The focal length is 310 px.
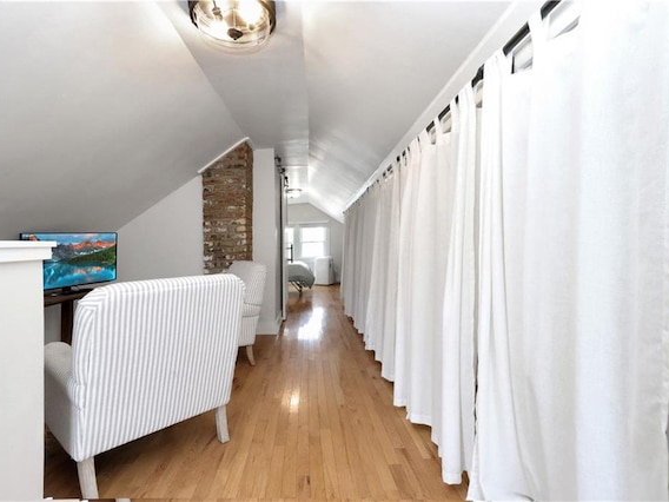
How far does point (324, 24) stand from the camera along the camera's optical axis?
1.51 metres

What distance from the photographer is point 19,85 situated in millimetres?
1409

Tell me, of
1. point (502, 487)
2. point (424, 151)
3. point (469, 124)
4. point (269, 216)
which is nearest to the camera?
point (502, 487)

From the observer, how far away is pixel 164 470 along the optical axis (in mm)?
1433

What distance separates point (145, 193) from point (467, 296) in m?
3.20

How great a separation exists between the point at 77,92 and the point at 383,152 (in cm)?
243

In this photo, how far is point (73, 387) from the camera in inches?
45.2

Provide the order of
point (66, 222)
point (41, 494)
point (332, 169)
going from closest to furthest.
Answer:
point (41, 494) < point (66, 222) < point (332, 169)

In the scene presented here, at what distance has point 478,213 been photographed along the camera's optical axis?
55.7 inches

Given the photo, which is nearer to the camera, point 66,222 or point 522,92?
point 522,92

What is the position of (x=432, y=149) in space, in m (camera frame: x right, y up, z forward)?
(0.55, 0.58, 1.76)

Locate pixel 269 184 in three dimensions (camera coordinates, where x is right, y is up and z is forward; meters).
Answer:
(-0.81, 0.82, 3.80)

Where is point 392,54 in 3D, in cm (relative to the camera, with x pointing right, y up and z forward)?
(30, 101, 160)

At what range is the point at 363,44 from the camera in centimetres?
157

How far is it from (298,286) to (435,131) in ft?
18.2

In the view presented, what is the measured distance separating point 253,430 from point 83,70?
6.94ft

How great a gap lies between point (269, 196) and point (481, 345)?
3122mm

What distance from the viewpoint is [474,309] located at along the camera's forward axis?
1.38 m

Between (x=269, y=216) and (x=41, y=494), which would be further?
(x=269, y=216)

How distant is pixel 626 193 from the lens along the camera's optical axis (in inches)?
29.5

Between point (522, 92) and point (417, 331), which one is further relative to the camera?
point (417, 331)

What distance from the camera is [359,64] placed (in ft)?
5.77

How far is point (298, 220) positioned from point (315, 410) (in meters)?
7.51
